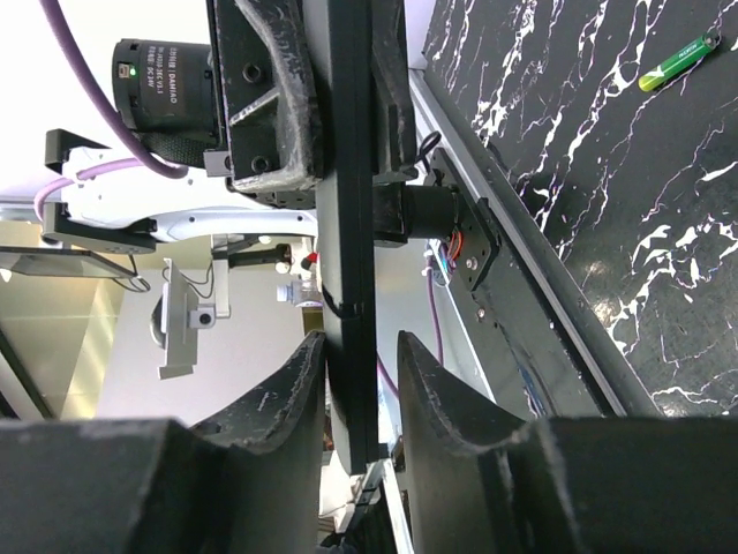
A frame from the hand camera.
In the pointing direction, the distance still to close between the jaws and the green battery at pixel (698, 49) is 0.18 m.
The horizontal offset in the image from the tool tip to the green battery at pixel (698, 49) is 0.18 m to the right.
